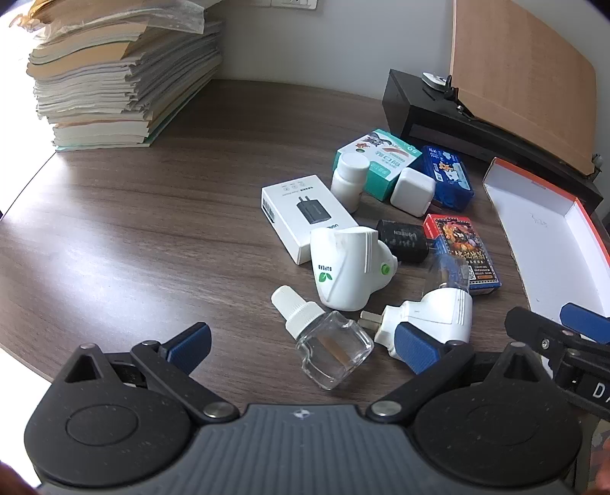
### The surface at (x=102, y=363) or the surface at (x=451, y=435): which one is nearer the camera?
The surface at (x=451, y=435).

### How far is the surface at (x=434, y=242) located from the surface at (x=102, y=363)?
Roughly 27.6 cm.

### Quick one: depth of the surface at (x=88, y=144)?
Roughly 31.3 cm.

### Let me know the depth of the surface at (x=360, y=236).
Roughly 17.8 cm.

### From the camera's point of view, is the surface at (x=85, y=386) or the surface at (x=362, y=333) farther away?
The surface at (x=362, y=333).

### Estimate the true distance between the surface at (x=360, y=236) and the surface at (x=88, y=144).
Roughly 41.9 cm.

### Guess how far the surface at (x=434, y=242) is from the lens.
Roughly 26.0 cm.

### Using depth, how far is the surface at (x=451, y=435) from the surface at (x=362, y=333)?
Roughly 13.6 cm.

